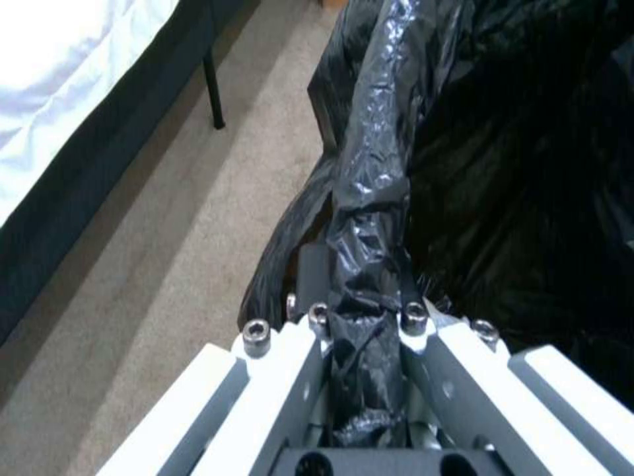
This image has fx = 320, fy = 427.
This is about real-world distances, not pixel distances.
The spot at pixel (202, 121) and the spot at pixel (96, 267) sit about 37.7 cm from each other.
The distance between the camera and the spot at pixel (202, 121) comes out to 85.8 cm.
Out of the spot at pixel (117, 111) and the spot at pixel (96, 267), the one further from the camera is the spot at pixel (96, 267).
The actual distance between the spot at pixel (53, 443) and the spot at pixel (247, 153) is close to 56.3 cm.
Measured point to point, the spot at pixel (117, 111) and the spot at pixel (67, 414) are 37.3 cm apart.
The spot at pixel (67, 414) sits 51.7 cm from the camera.
